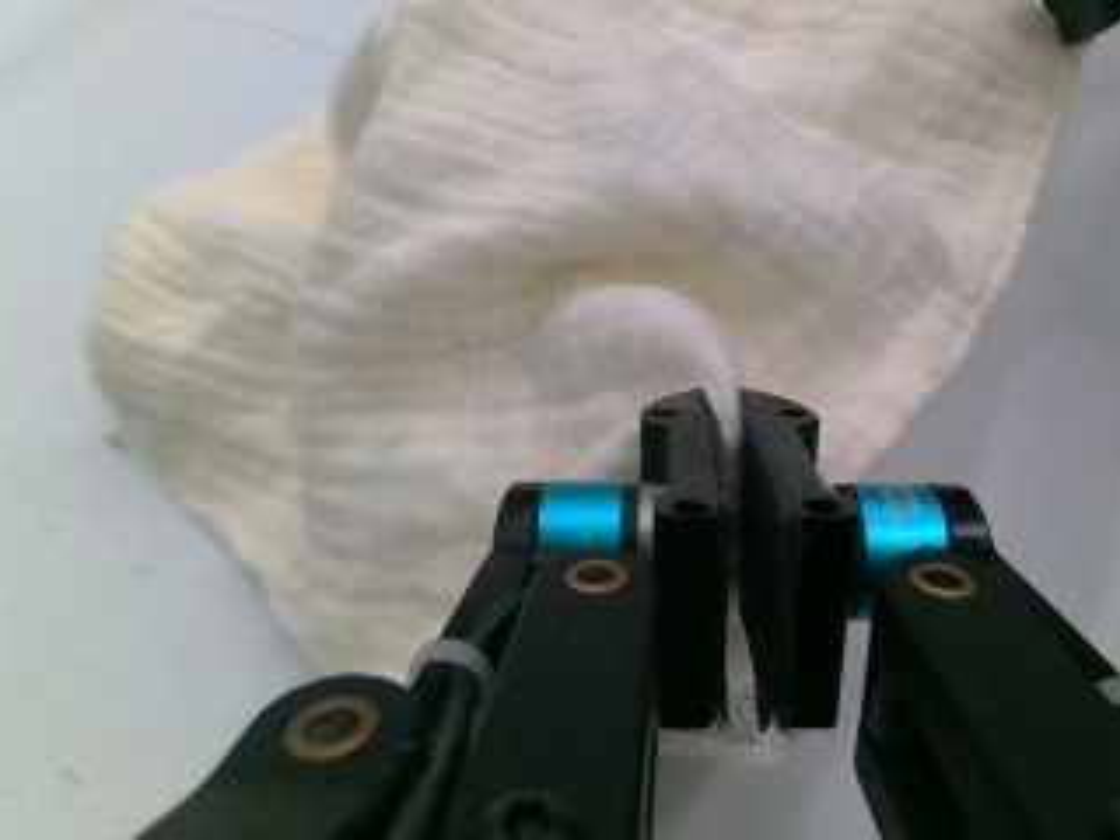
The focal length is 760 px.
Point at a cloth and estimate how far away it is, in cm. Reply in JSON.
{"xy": [617, 201], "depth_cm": 14.9}
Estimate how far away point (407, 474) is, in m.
0.156
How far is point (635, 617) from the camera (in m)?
0.066
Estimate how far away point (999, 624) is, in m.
0.065
